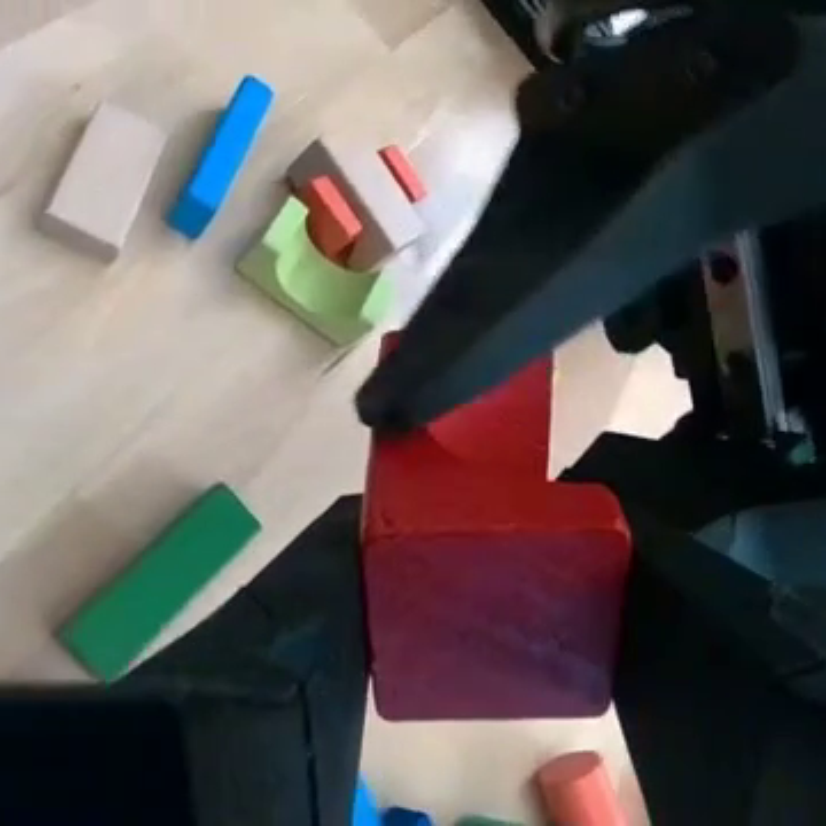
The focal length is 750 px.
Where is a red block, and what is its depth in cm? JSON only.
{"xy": [499, 547], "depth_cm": 8.3}
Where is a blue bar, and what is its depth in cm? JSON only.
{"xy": [239, 127], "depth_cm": 31.6}
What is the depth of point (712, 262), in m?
0.14
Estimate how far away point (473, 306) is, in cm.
10.8
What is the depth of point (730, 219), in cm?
10.9
